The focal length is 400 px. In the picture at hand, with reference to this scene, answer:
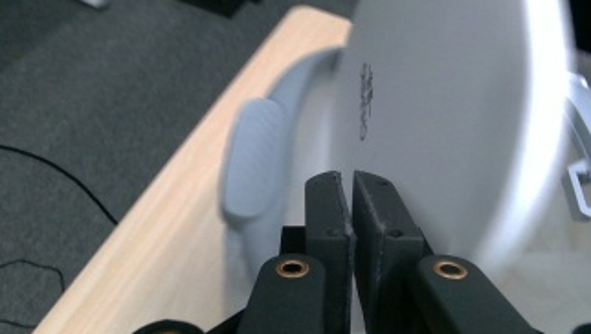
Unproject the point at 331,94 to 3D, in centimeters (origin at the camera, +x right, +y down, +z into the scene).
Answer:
(2.0, -4.0, 22.2)

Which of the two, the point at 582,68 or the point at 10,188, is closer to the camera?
the point at 10,188

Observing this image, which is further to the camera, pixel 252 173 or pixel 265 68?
pixel 265 68

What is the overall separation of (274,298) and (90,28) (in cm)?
183.1

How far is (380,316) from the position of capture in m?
0.08

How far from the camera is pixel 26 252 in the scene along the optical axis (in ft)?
3.67

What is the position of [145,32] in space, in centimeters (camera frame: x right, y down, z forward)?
(-58.7, -53.0, 160.0)

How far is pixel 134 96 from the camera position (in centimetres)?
142.2

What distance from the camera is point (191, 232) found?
440mm

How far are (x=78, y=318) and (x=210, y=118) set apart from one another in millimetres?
270

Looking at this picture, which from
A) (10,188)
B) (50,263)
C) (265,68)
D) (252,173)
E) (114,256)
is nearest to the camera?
(252,173)

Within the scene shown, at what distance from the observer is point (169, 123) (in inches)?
53.50

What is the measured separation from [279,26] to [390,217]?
58.1 centimetres

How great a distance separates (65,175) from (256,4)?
99.8cm

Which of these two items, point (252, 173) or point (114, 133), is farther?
point (114, 133)

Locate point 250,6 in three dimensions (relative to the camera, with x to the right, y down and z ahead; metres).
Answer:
(-0.186, -0.671, 1.690)

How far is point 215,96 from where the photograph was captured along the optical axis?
56.04 inches

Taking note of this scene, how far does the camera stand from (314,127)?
209 mm

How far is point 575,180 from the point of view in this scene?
0.19 m

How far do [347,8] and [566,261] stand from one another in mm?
1650

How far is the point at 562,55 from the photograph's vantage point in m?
0.07

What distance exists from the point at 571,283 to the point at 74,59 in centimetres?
169.3

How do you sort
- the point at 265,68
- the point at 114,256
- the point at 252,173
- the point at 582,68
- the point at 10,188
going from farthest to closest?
1. the point at 582,68
2. the point at 10,188
3. the point at 265,68
4. the point at 114,256
5. the point at 252,173
